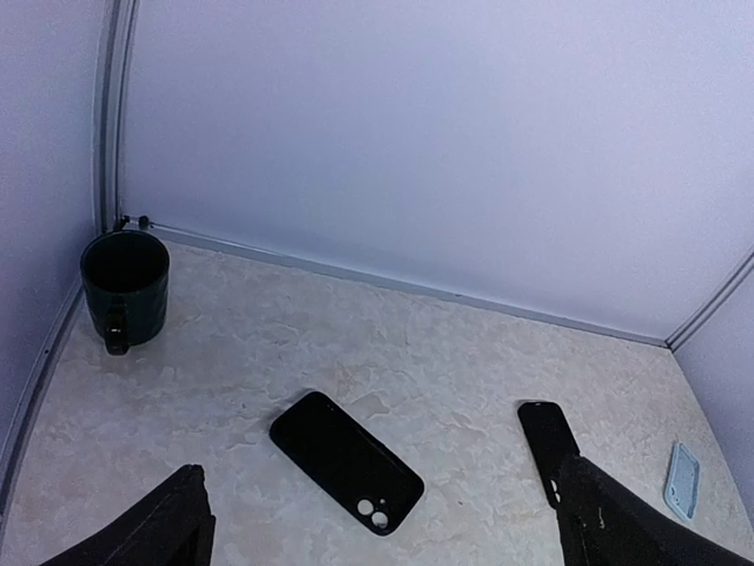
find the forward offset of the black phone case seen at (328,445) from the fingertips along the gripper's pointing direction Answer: 20.8cm.
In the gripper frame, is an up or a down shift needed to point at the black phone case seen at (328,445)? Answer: Down.
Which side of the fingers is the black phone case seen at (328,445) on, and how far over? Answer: Left 4.8cm.
